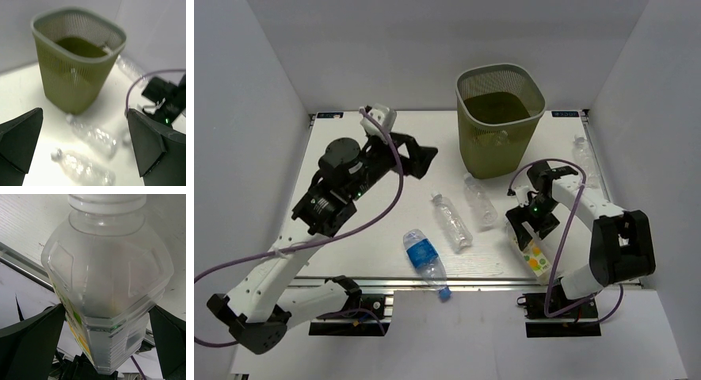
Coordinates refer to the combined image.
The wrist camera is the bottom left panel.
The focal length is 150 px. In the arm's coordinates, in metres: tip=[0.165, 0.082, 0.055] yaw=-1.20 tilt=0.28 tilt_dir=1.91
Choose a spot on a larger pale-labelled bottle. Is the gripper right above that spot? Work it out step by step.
Larger pale-labelled bottle: pixel (106, 271)
Going straight down, the gripper lands at: (120, 271)
Gap right in the image ≈ 0.003 m
Gap up in the image ≈ 0.054 m
Image right, in the arm's axes = (cos(yaw), sin(yaw)) = (cos(-1.20), sin(-1.20)) = (0.362, -0.932)
Image up, in the arm's axes = (-sin(yaw), cos(yaw)) = (0.932, 0.362)
Move = gap right × image right + gap up × image up = 0.003 × (0.362, -0.932) + 0.054 × (0.932, 0.362) = (0.051, 0.017) m
Target = tip + move = (0.165, 0.082) + (0.051, 0.017) = (0.216, 0.099) m
Length of the move = √(0.051² + 0.017²) = 0.054 m
Lined up (within 0.02 m)? 0.054 ≥ 0.02, so no
